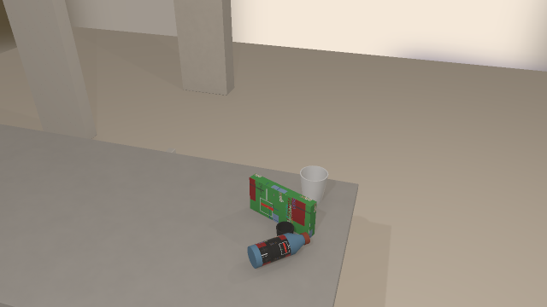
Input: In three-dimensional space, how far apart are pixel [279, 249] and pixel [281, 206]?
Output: 6 in
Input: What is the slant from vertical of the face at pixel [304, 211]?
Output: 0°
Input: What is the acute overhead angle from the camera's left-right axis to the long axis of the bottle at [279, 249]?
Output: 27°
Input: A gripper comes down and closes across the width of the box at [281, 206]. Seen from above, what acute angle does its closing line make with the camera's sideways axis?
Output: 52°
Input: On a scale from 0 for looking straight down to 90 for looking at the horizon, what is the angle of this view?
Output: 59°
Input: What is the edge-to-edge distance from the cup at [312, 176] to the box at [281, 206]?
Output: 3 in
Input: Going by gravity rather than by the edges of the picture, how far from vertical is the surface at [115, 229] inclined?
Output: 90°
